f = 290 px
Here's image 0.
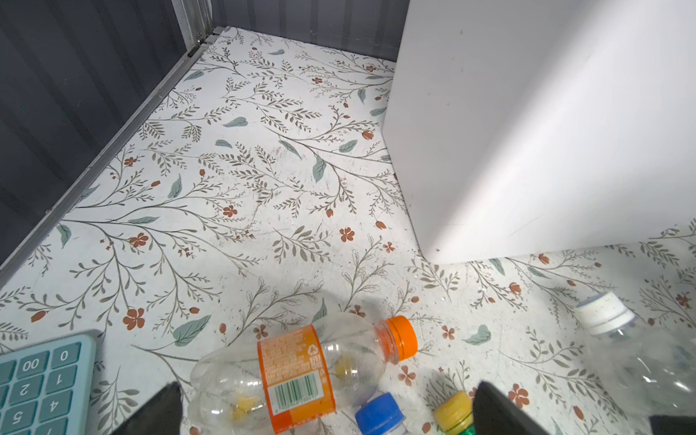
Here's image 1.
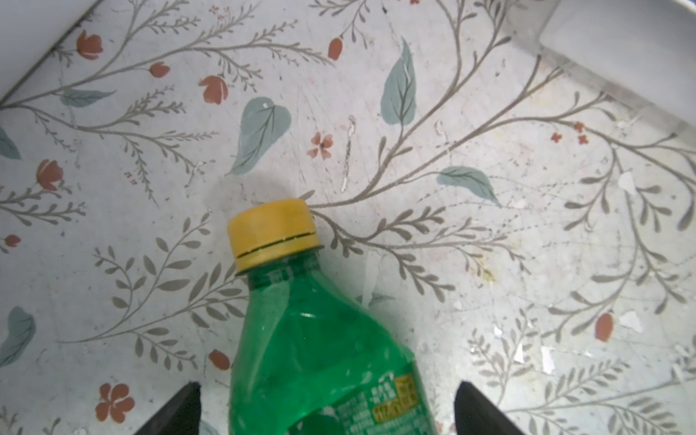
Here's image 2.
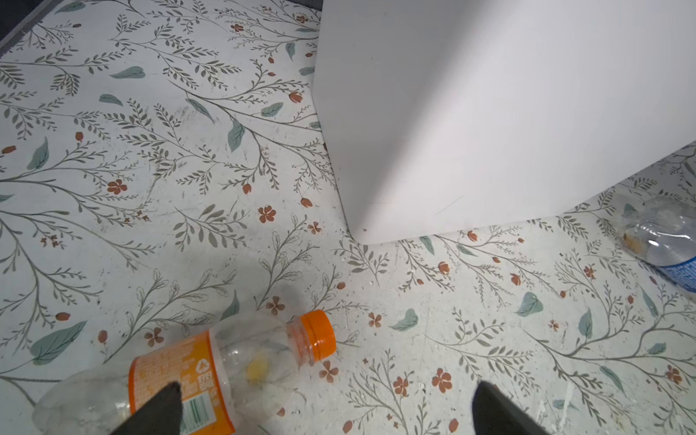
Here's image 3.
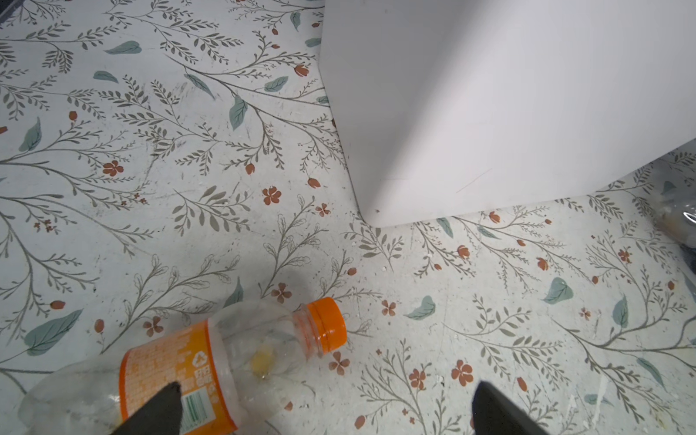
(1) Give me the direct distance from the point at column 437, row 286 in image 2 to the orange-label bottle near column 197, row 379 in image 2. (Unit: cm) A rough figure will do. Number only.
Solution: 21
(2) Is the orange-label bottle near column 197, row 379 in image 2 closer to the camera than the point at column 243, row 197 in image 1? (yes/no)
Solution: no
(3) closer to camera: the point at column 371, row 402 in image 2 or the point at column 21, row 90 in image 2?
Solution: point at column 371, row 402 in image 2
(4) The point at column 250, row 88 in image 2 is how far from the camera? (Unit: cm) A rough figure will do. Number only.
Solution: 33
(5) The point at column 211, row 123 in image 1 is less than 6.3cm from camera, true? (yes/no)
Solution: no
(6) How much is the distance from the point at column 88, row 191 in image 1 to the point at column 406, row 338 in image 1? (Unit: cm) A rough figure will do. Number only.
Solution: 14
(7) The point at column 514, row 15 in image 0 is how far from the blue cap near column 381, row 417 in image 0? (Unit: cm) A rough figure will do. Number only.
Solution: 23
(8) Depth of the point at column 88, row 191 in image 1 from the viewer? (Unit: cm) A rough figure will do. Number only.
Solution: 12
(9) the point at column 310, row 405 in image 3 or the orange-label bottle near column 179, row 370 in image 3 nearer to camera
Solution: orange-label bottle near column 179, row 370 in image 3
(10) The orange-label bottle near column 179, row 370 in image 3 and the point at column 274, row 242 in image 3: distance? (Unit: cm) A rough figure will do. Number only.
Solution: 11
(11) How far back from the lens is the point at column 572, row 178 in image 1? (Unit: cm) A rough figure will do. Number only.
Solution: 13
